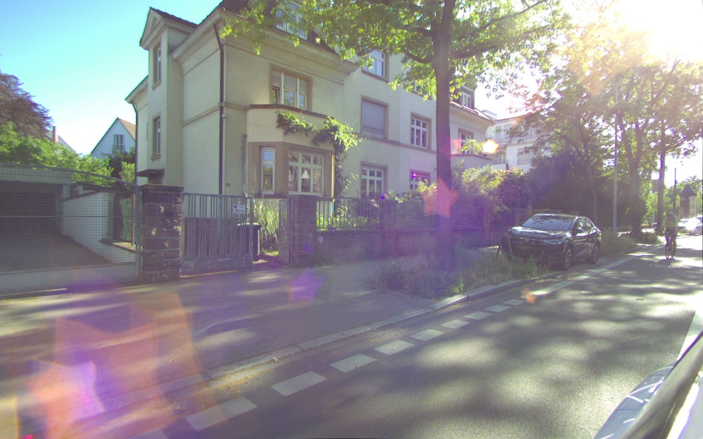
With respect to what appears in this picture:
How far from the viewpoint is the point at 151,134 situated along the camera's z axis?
1733 cm

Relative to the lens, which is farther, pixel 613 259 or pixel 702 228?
pixel 702 228

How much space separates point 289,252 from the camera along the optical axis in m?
9.38

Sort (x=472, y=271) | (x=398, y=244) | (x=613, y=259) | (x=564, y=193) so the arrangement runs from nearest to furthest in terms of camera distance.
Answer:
(x=472, y=271), (x=398, y=244), (x=613, y=259), (x=564, y=193)

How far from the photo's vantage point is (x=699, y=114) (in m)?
29.3

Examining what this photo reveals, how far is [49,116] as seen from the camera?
4017 centimetres

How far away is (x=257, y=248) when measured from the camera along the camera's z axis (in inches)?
415

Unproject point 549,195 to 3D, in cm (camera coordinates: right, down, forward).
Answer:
(1470, -135, 2636)

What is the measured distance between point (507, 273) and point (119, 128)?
59336mm

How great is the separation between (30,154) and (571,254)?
32552 millimetres

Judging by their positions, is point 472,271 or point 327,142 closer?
point 472,271

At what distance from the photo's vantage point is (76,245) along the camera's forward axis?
42.0ft

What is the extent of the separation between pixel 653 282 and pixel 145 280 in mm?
11088

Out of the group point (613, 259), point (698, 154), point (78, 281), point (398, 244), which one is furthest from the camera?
point (698, 154)

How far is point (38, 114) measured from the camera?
37.5 metres

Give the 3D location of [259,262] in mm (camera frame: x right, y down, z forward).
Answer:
(-2370, 1246, 9895)

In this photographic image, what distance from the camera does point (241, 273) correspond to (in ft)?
25.8

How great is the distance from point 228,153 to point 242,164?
652mm

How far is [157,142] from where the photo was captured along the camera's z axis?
17349 millimetres

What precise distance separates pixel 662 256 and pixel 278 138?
49.5 ft

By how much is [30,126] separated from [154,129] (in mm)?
30137

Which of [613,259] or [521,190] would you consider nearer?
[613,259]

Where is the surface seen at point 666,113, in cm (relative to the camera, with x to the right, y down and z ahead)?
(2719, -836, 3089)
